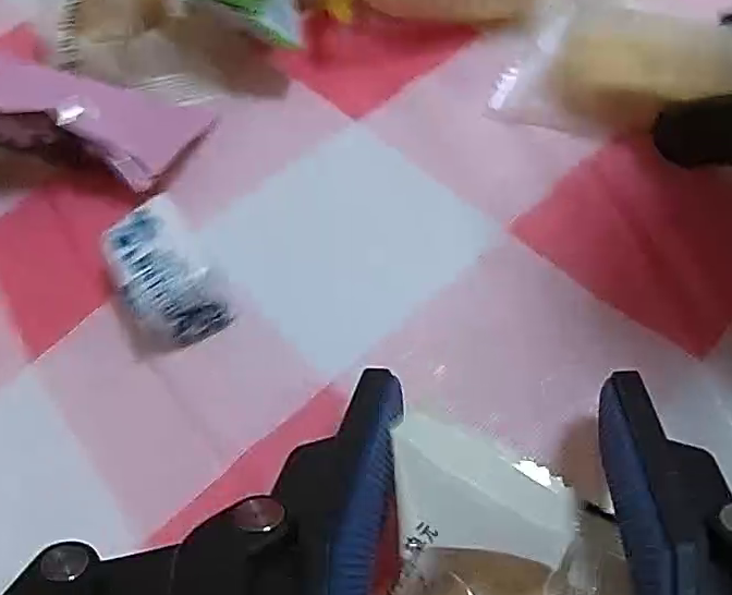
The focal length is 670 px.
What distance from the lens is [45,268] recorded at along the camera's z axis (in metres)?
0.17

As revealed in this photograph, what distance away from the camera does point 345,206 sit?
0.17 m

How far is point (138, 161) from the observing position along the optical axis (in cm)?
17.0

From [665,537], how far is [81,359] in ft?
0.43

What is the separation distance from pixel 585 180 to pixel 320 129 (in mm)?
74

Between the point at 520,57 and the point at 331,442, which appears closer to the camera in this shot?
the point at 331,442

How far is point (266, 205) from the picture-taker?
0.561 ft

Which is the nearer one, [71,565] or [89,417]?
[71,565]

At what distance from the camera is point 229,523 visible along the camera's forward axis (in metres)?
0.08

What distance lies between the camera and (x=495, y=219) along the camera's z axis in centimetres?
15.9

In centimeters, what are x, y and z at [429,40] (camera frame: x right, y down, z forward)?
(1.8, -8.0, 20.0)

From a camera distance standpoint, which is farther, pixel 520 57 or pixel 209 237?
pixel 520 57

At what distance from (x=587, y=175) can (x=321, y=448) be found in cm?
10.2

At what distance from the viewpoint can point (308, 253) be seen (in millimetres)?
161

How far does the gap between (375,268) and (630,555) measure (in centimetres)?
8.9

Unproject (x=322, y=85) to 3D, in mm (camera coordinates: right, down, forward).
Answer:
(-14, -63, 195)

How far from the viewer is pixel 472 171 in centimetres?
16.8

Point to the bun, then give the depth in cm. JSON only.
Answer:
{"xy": [639, 63], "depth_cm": 16.1}
